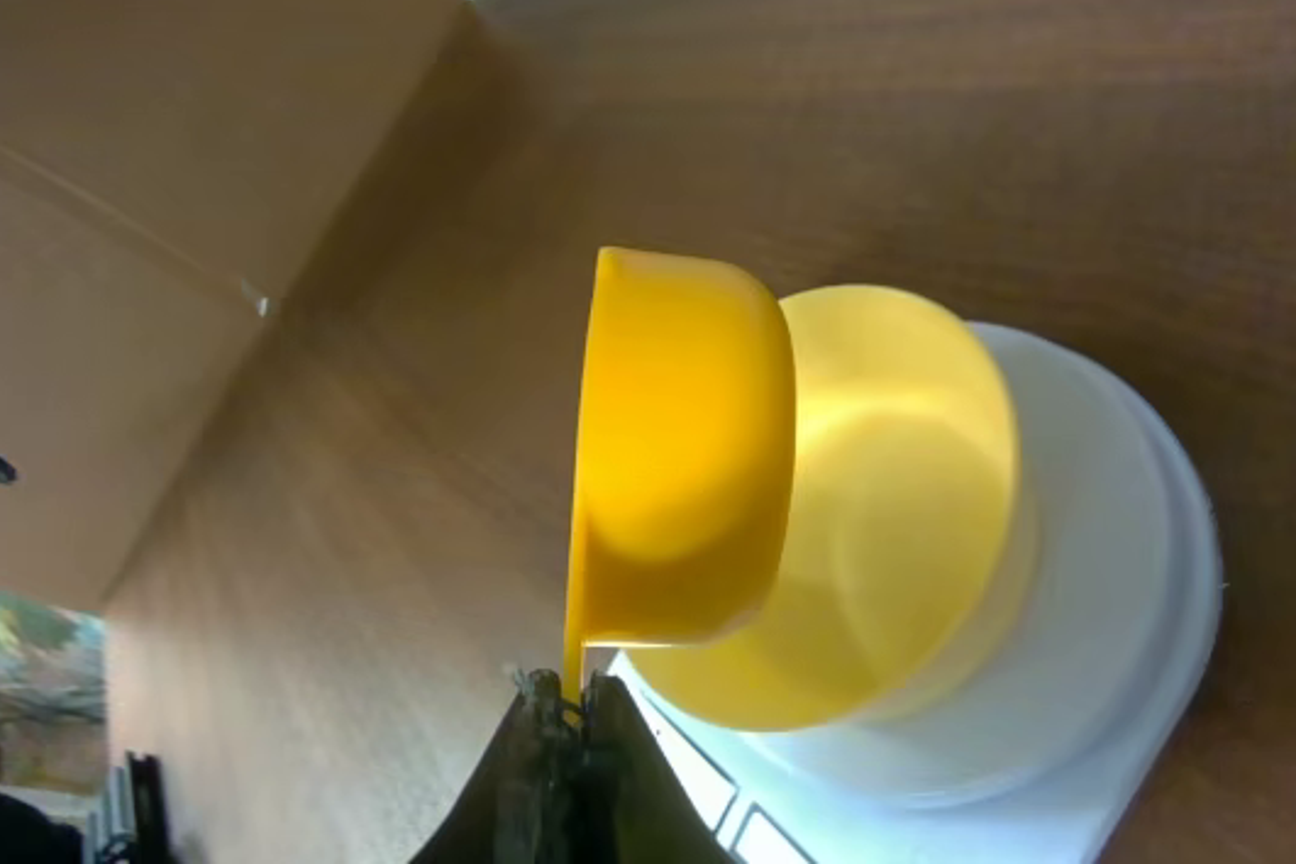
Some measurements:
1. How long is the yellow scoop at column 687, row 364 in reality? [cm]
5.4 cm.
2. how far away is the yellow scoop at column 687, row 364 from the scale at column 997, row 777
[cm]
14.8 cm.
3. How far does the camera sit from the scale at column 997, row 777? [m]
0.184 m.
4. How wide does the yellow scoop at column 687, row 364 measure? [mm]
28 mm.
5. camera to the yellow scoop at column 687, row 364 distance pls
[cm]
10.2 cm.
